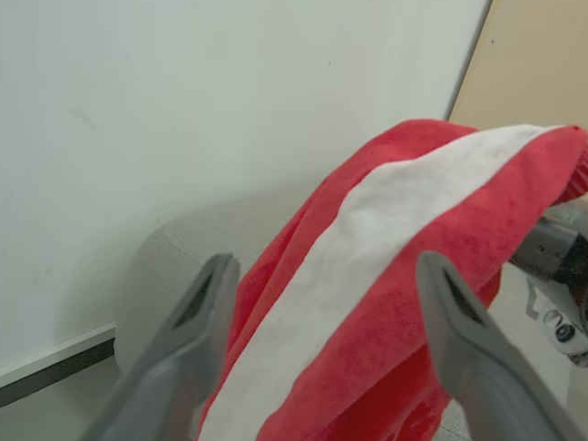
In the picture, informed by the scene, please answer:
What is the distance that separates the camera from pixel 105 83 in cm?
59.0

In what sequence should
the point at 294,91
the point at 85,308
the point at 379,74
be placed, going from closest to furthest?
the point at 85,308, the point at 294,91, the point at 379,74

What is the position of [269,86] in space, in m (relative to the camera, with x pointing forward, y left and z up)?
(0.842, 0.043, 0.251)

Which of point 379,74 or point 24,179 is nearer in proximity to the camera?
point 24,179

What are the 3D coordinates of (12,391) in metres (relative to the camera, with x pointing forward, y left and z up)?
(0.650, 0.412, -0.251)

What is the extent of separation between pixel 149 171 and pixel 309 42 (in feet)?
1.38

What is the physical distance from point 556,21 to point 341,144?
0.62 m

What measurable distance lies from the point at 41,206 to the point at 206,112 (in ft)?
0.96

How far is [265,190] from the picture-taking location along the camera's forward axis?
96.4cm

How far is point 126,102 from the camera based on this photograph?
24.55 inches

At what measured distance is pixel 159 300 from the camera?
0.56 m

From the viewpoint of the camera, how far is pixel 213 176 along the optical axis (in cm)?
81.7

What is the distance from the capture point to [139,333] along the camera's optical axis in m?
0.57

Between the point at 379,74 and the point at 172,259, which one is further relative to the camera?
the point at 379,74

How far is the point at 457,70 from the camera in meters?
1.47

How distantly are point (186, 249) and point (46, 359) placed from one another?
0.30m

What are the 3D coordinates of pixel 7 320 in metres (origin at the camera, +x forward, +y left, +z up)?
(0.606, 0.387, -0.136)

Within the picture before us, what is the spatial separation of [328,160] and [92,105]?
64.2 centimetres

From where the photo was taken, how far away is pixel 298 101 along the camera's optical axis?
36.48 inches

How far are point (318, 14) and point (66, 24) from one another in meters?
0.50

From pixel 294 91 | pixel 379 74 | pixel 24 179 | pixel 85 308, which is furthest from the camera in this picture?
pixel 379 74

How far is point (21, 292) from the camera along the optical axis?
1.992 feet

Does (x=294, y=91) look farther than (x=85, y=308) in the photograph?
Yes
